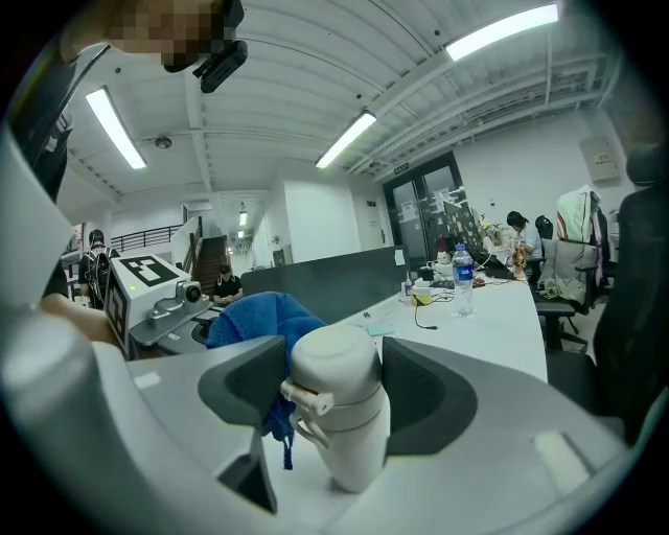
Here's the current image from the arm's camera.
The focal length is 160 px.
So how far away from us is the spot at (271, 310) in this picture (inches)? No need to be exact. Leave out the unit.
5
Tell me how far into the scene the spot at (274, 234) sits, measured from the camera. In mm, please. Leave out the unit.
3160
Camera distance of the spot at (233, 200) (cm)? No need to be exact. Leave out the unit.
354
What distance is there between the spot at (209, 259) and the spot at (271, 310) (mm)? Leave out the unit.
7618
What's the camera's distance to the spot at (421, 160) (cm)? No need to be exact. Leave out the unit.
287
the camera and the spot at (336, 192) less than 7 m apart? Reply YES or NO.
YES.
